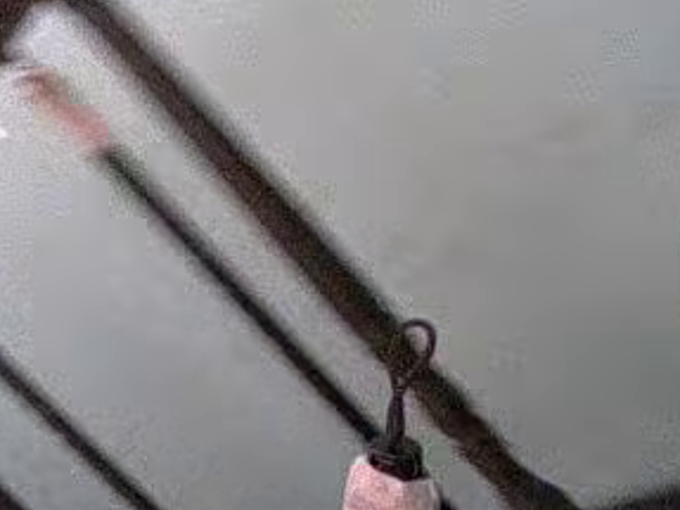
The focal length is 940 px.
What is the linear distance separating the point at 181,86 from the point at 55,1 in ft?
0.120

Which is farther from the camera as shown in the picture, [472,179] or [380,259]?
[380,259]

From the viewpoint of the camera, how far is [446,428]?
0.256 m

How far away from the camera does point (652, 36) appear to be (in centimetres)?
34.1

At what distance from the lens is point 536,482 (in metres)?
0.262

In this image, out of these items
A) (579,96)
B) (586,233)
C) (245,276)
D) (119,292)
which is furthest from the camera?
(119,292)

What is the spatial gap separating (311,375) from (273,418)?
0.315 meters

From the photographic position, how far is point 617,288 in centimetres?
40.9

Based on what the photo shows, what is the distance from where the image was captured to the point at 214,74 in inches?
16.96

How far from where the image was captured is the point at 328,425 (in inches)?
21.46

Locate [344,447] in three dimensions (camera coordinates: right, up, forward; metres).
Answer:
(0.003, -0.114, 0.551)

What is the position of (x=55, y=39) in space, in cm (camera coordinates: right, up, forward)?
(-13.9, 10.5, 45.8)

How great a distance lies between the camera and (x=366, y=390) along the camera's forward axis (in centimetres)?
51.2

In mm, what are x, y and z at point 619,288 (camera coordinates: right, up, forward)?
(122, -15, 409)

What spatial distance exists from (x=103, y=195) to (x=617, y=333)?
0.910 ft

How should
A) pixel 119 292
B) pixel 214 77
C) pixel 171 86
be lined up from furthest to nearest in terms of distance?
pixel 119 292 > pixel 214 77 > pixel 171 86

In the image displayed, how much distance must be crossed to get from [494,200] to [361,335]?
0.577ft

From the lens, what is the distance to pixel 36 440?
695 mm

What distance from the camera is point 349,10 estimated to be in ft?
1.263

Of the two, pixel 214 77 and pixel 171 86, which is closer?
pixel 171 86

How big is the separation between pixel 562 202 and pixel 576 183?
0.011 m

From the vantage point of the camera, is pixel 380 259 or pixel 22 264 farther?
pixel 22 264

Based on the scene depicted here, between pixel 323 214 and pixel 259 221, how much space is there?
20.9 centimetres
